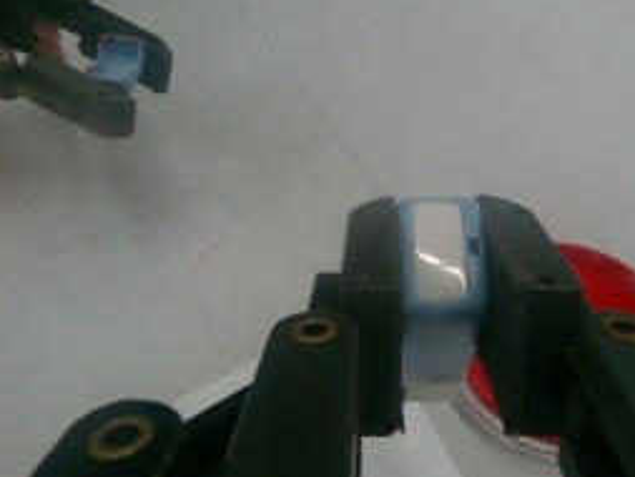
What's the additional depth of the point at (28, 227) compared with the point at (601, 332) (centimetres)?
22.0
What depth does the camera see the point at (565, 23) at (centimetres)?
31.0
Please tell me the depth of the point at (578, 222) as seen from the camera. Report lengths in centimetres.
22.2
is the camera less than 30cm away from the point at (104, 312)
Yes.
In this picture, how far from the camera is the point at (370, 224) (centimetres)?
9.3
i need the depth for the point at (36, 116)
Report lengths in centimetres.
34.5
